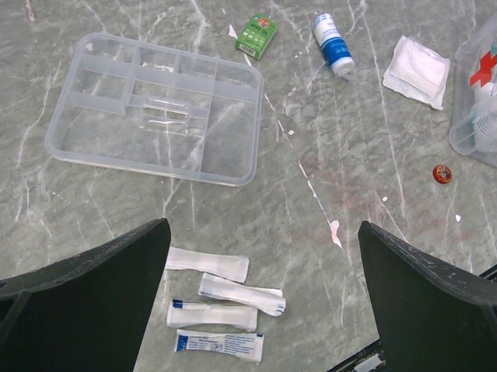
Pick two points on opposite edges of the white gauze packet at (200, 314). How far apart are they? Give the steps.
Actual span ≈ 8.2 cm
Edges: (168, 313), (256, 318)
Apparent span = sqrt((256 - 168)^2 + (318 - 313)^2) = 88 px
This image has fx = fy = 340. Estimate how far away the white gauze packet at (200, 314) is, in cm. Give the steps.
Distance from the camera = focal length * actual span / apparent span = 340 * 8.2 / 88 = 31.7 cm
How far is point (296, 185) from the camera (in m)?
0.394
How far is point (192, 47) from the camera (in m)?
0.425
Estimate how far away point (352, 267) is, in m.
0.377
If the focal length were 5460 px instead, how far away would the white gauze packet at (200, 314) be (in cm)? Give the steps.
Distance from the camera = focal length * actual span / apparent span = 5460 * 8.2 / 88 = 508.8 cm
